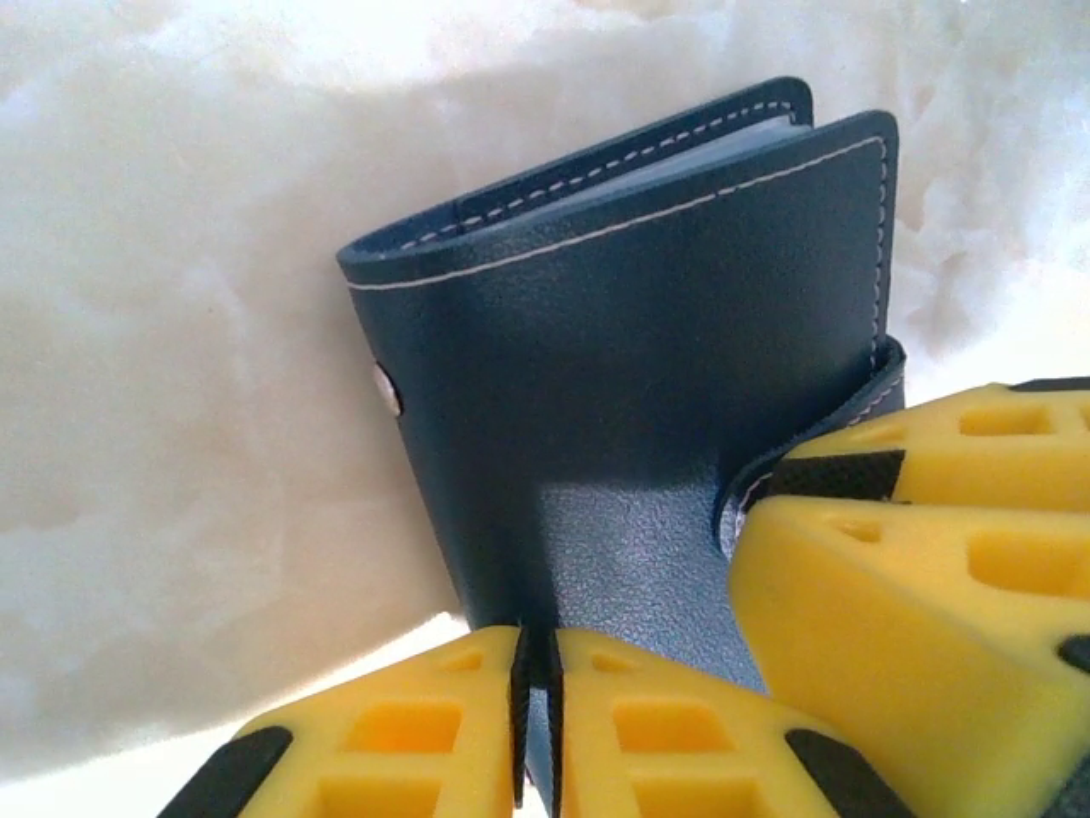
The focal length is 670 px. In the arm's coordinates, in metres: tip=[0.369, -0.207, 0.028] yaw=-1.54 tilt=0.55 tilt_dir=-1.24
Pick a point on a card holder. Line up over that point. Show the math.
Card holder: at (648, 392)
Spot straight below the gripper: (531, 650)
Gap right in the picture: about 0.013 m
Gap up in the picture: about 0.038 m
Picture right, in the arm's axes = (cos(yaw), sin(yaw)) = (cos(-1.54), sin(-1.54)) = (0.031, -1.000)
Picture up, in the arm's axes = (-sin(yaw), cos(yaw)) = (1.000, 0.031)
Move = gap right * picture right + gap up * picture up = 0.013 * (0.031, -1.000) + 0.038 * (1.000, 0.031) = (0.038, -0.012) m
Target = tip + move = (0.369, -0.207) + (0.038, -0.012) = (0.407, -0.219) m
Length of the move = sqrt(0.038^2 + (-0.012)^2) = 0.040 m
Lined up before moving (within 0.02 m)? 0.040 >= 0.02, so no
